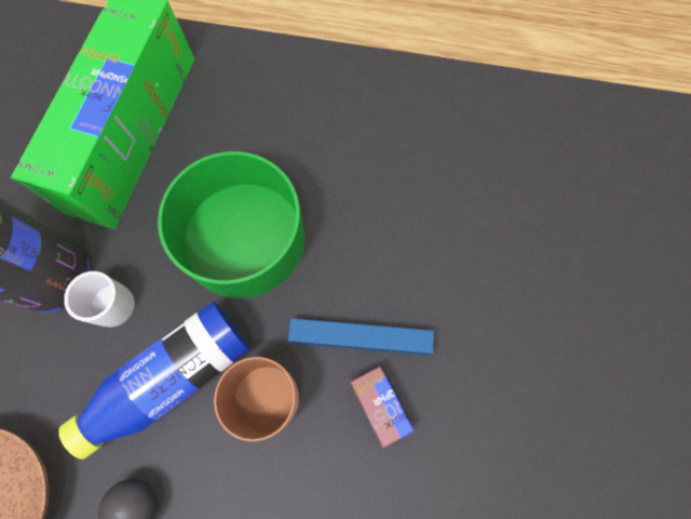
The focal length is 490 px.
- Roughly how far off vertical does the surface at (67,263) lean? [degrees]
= 0
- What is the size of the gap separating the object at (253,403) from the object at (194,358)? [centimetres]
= 0.9
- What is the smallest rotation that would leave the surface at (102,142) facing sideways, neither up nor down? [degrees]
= 1
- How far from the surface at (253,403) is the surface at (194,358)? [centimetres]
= 6.3
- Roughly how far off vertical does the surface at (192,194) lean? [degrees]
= 1
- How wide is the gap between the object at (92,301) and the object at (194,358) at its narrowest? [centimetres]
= 3.9
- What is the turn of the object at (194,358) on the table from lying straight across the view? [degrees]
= 38
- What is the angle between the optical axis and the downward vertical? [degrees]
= 17
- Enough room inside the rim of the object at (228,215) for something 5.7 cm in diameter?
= Yes
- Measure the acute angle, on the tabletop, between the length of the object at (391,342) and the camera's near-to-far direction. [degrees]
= 83
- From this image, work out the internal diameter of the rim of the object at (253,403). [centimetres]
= 5.4
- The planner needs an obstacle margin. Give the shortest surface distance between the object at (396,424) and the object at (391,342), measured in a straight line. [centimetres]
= 1.4
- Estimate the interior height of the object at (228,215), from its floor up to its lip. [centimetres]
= 5.4
